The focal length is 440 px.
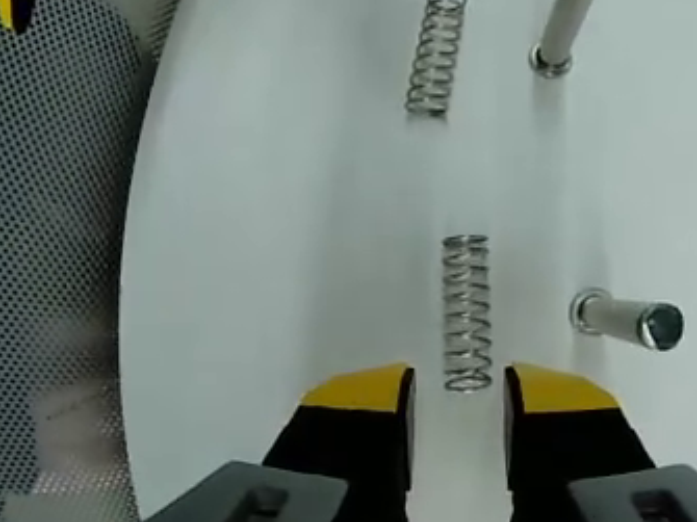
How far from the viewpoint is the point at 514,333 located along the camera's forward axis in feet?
0.460

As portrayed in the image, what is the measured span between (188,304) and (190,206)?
39mm

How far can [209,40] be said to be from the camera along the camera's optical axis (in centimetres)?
18.1

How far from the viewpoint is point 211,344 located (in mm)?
168

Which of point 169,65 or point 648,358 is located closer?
point 648,358

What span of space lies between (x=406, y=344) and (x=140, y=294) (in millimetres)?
116

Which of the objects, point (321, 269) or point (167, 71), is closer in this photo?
point (321, 269)

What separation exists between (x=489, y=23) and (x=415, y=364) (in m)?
0.133

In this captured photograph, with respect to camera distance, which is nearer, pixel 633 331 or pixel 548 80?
pixel 633 331

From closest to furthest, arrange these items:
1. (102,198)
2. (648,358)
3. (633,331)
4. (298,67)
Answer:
(633,331), (648,358), (298,67), (102,198)

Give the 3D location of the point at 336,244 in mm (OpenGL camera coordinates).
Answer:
(-4, 6, -158)

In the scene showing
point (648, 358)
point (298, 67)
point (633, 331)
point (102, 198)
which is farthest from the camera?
point (102, 198)

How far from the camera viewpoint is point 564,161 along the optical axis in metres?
0.139

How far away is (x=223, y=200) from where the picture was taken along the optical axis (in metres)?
0.171

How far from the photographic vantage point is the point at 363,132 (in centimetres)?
15.8

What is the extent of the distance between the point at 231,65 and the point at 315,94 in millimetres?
45

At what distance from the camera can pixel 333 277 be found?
0.157 metres

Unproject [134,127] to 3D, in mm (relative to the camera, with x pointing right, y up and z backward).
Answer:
(-117, 63, -207)

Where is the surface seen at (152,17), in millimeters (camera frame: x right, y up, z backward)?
(-117, 125, -202)

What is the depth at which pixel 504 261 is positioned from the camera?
0.143 metres

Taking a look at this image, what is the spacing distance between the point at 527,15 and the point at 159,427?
0.769 ft

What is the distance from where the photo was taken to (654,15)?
0.429 ft

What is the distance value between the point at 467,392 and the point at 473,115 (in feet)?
0.324
